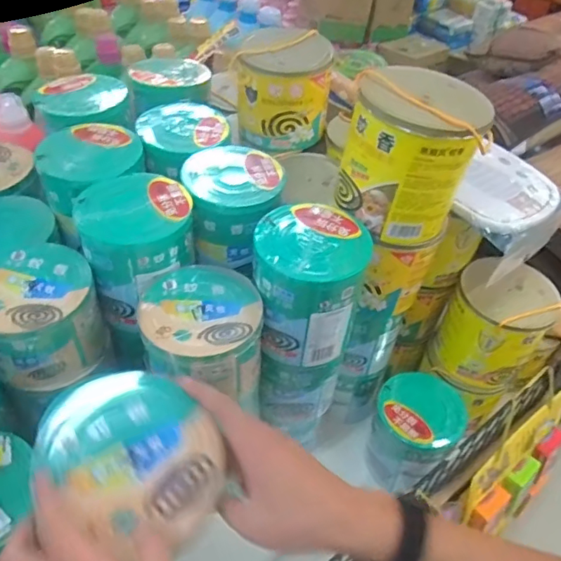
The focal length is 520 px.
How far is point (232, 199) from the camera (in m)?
0.65
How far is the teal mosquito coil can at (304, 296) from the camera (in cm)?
63.1
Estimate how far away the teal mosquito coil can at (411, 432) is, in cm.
83.7
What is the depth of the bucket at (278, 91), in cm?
81.3
